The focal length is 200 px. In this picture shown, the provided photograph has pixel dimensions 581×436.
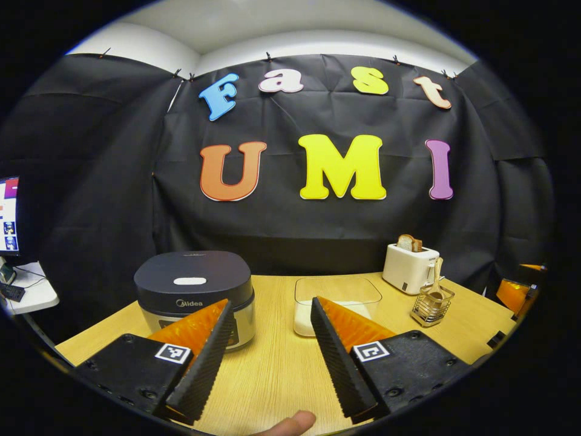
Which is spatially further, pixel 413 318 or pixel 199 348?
pixel 413 318

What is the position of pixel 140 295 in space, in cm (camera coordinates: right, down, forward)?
(-21.6, 12.9, 19.3)

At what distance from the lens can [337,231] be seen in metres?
0.696

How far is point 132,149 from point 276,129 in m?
0.693

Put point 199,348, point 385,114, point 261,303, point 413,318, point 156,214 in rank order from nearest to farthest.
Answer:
point 199,348 → point 413,318 → point 261,303 → point 385,114 → point 156,214

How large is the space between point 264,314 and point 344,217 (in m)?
0.465

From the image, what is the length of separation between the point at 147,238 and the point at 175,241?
0.479 ft

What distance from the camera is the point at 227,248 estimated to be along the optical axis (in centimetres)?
73.6

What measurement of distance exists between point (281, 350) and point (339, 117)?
871 millimetres

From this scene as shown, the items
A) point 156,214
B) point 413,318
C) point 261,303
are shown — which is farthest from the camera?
point 156,214

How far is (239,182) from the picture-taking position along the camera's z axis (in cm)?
73.1

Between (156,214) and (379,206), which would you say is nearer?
(379,206)

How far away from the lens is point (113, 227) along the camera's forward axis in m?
0.569

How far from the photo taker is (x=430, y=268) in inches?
18.09

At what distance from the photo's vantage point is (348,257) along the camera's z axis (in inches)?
27.99

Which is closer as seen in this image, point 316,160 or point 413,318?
point 413,318

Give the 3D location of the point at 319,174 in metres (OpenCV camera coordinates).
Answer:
(0.109, -0.186, 0.695)

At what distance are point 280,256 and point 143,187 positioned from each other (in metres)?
0.736

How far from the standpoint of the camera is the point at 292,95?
0.700 m

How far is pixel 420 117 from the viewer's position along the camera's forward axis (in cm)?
58.5

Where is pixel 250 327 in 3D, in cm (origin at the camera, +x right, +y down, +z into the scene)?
(-6.5, 21.4, 27.3)

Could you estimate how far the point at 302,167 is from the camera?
2.312ft

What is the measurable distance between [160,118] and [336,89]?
913 millimetres
